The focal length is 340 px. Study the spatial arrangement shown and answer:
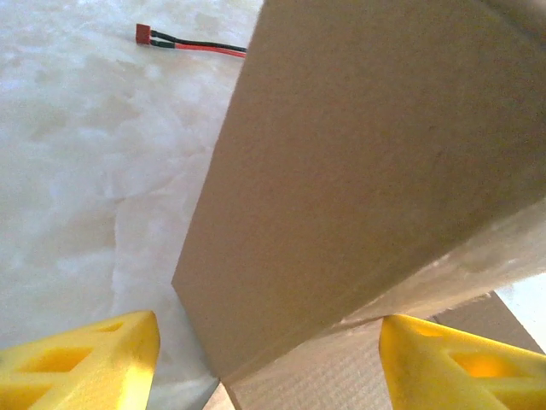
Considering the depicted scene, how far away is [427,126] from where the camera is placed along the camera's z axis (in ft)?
0.148

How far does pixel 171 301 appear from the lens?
166 mm

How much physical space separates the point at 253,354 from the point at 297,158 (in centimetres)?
7.4

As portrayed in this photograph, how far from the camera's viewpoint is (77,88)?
8.61 inches

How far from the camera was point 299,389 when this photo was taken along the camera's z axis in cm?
16.3

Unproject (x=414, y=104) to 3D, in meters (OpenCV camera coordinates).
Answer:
(0.020, -0.014, 0.046)

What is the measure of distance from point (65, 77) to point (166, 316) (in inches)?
6.84

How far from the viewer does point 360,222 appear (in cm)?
6.1

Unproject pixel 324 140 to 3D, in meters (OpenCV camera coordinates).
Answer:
(0.011, -0.012, 0.062)

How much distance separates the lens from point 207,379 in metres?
0.152

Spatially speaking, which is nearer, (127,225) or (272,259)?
(272,259)

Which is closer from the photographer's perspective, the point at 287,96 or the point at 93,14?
the point at 287,96

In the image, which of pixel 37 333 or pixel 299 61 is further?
pixel 37 333

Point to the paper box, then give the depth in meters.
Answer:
(341,171), 0.060 meters

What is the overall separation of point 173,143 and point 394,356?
0.608ft

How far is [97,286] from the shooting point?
0.516 feet

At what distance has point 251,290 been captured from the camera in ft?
0.327

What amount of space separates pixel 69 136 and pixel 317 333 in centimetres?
18.7
